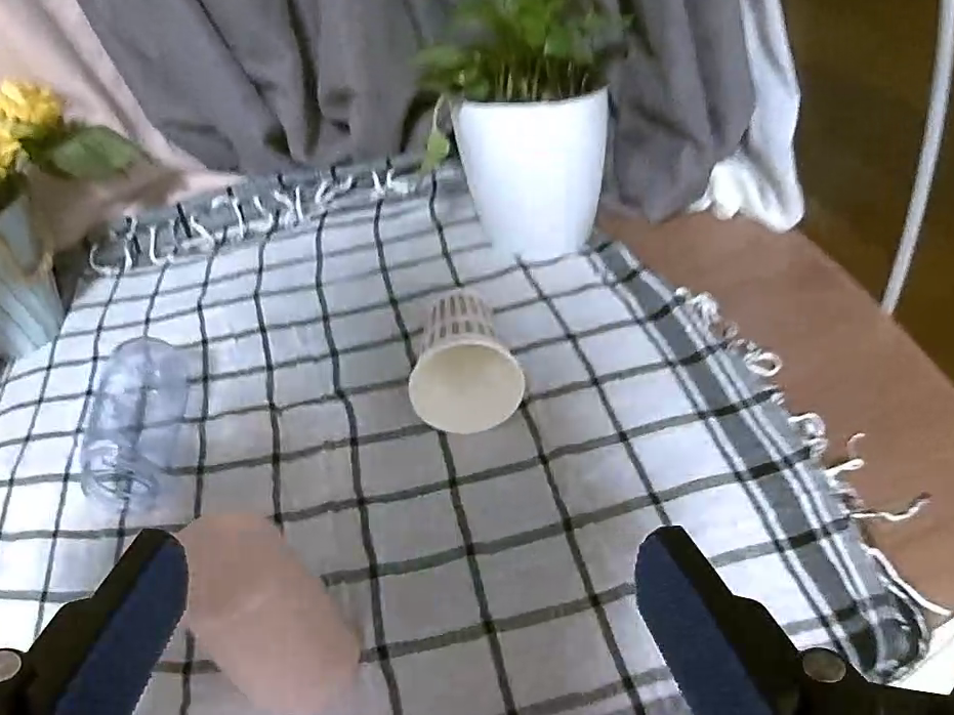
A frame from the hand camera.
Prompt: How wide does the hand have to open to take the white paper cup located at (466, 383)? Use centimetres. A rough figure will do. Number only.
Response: 7

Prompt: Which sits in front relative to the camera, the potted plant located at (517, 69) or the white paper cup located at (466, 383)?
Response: white paper cup

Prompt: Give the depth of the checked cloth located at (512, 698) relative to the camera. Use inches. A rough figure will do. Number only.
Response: 11

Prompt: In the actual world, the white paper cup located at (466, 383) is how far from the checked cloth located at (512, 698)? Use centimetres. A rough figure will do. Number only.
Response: 20

